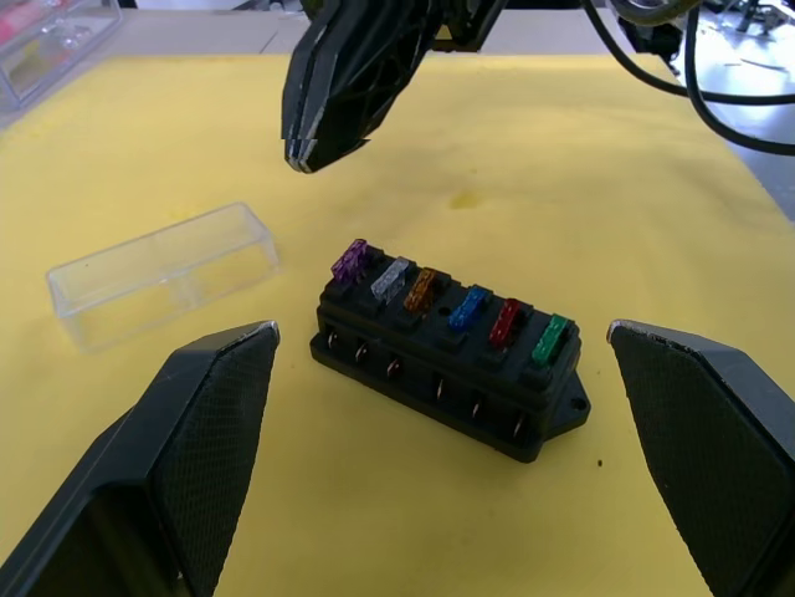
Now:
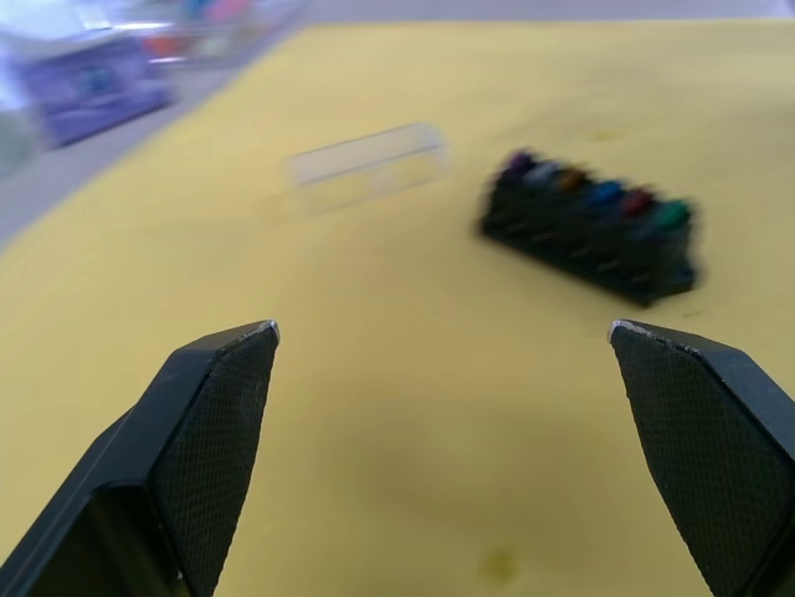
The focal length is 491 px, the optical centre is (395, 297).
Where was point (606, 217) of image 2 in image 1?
[471, 348]
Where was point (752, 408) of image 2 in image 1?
on the gripper
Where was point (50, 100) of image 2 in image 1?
out of view
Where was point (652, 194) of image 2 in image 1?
[523, 312]
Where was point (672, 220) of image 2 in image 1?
[549, 349]
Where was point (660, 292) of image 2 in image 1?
[547, 437]
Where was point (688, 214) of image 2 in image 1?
[566, 333]
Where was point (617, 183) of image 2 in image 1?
[479, 295]
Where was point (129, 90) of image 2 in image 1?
out of view
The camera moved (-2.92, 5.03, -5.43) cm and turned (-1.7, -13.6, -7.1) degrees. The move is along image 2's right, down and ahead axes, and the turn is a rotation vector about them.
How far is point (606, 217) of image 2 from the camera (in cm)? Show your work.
Same point in image 1: (471, 348)
Lens distortion: small
Without the rotation = (471, 348) rotated by (1.7, 13.6, 7.1) degrees = (590, 353)
Shift in y = 353 − 217 = 136 px
Pixels from centre = 353 − 297 = 56 px
Depth = (focal length × move down − pixels from centre × move ahead) / shift = (491 × 5.03 − 56 × (-5.43)) / 136 = (2469.73 − (-304.08)) / 136 = 2773.81 / 136 = 20.4 cm
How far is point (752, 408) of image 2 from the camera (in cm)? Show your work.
Same point in image 1: it moves with the camera, so can't triangulate
Estimated depth ≈ 6.3 cm
